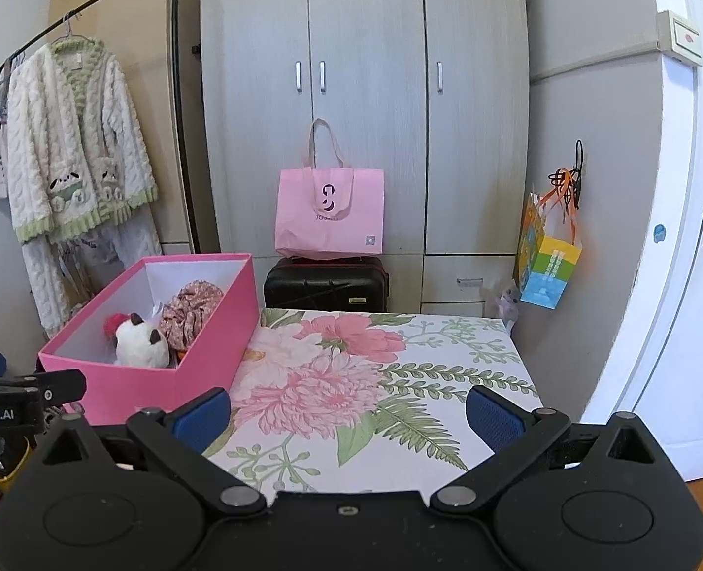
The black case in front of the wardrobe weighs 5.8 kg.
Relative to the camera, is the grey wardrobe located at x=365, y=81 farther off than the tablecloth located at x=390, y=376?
Yes
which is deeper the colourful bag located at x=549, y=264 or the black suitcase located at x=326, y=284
The black suitcase
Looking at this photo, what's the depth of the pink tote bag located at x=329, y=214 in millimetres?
1036 millimetres
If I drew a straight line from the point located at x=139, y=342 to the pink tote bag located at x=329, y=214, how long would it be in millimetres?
735 millimetres
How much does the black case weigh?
The black case weighs 5.8 kg.
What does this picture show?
It shows a room seen from behind a dark gripper, with a flower-patterned table surface, an open pink box, a wardrobe and some hanging clothes and bags.
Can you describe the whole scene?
A black gripper with blue pads faces a table covered in a floral pattern, with an open pink box holding soft items on its left side. Behind the table, a pink bag sits on a black case in front of a pale wardrobe. A knitted cardigan hangs on the left, and a colourful bag hangs on the wall to the right.
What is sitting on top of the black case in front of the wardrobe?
It is a pink bag with handles.
